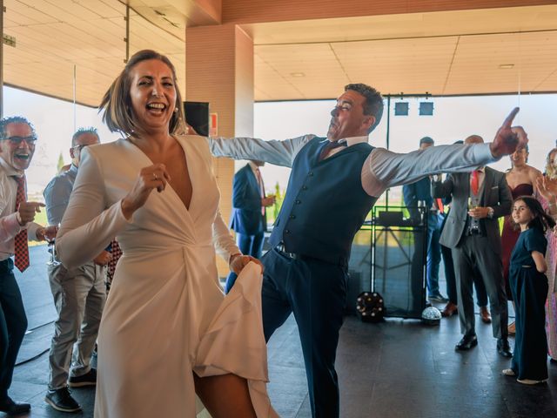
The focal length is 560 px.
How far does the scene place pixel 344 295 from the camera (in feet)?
8.20

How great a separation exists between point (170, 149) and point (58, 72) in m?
4.17

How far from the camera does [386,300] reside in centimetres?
576

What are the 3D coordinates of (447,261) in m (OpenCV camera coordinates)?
(1.89, 0.59, 6.23)

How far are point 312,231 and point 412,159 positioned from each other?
52 cm

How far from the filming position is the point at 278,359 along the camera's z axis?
4.37 metres

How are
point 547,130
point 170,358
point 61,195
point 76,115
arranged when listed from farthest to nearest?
point 547,130 → point 76,115 → point 61,195 → point 170,358

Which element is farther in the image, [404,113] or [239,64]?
[239,64]

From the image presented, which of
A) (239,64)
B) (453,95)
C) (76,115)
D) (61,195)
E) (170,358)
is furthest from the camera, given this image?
(453,95)

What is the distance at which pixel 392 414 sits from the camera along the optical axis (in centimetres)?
331

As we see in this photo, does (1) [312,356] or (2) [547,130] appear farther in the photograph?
(2) [547,130]

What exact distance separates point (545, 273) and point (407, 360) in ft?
3.95

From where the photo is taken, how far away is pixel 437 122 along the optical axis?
8617mm

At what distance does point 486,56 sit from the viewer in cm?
854

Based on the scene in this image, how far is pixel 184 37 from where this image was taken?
7832mm

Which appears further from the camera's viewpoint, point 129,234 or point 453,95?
point 453,95

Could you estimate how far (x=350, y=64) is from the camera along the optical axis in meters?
9.30

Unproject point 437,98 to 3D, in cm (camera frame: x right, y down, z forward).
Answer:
(288, -200, 1014)

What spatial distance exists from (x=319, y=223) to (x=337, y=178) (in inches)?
8.4

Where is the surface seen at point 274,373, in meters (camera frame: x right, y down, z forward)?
(-0.03, 1.19, 4.04)

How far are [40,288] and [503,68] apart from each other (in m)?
7.80

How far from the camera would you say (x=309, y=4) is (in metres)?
6.94

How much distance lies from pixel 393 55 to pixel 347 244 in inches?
268
